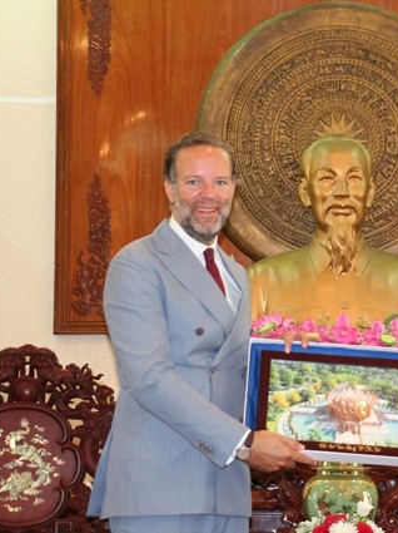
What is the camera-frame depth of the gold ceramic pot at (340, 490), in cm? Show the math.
Opposite edges: (302, 491), (378, 491)
Actual size across the line of sight ≈ 20.1 cm
Apparent size = 378 - 302 = 76 px
Focal length ≈ 1140 px
Depth = focal length × actual size / apparent size = 1140 × 20.1 / 76 = 301.5 cm
